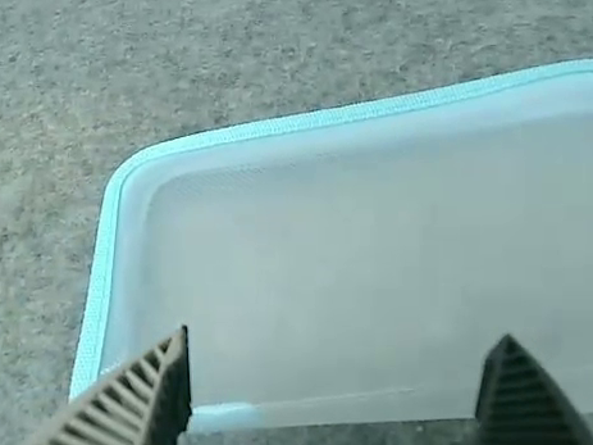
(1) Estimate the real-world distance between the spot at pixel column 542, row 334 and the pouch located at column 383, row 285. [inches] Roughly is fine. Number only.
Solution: 2
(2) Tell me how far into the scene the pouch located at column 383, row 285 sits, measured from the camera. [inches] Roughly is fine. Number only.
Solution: 8
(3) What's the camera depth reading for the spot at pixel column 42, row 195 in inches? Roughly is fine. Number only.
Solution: 10
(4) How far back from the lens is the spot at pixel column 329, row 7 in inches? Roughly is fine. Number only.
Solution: 12
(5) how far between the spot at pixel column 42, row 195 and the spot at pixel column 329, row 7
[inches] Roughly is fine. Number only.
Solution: 7
